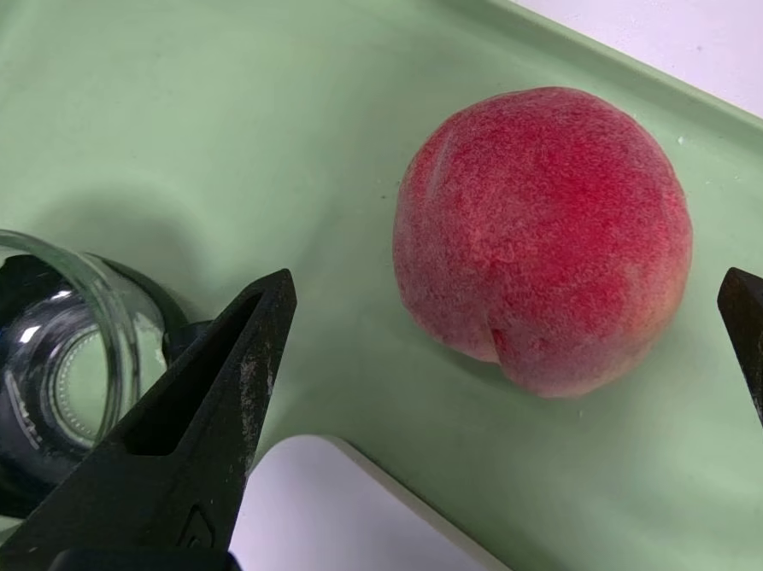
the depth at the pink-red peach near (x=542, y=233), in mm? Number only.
107
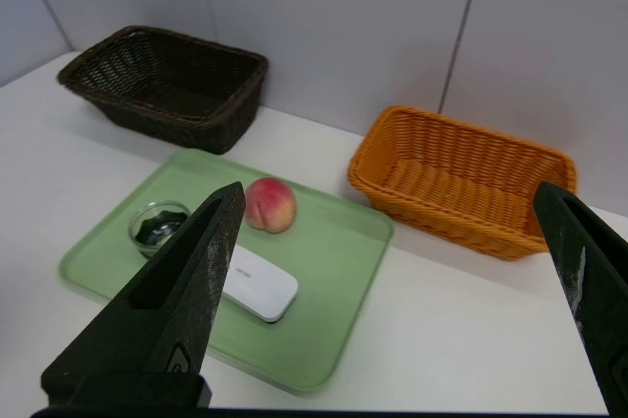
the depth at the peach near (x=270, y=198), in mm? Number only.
487
